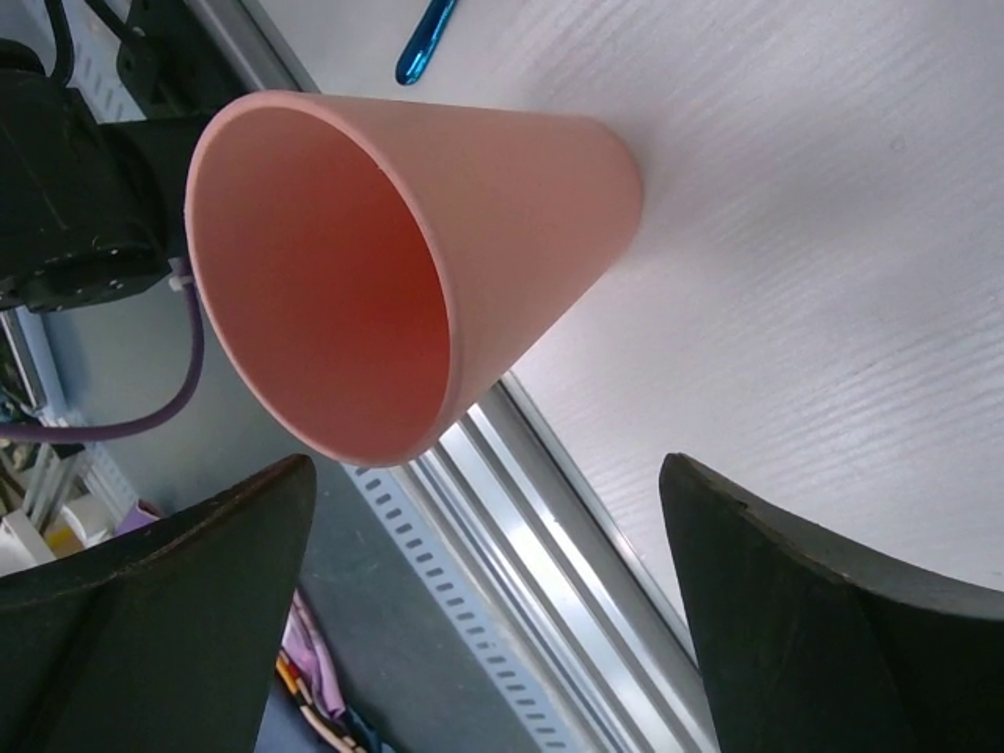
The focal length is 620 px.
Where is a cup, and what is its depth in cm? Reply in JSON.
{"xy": [388, 250], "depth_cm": 19.1}
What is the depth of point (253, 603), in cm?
10.9
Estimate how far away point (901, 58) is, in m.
0.161
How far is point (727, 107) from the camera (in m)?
0.189
